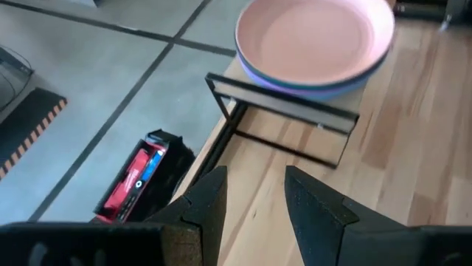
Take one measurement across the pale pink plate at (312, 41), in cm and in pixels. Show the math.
True span ≈ 18.0 cm
Opposite edges: (237, 42), (389, 42)
Span in the image = 389 − 237 = 152 px
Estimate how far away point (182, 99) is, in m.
1.75
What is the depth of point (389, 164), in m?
0.40
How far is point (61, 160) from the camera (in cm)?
171.7
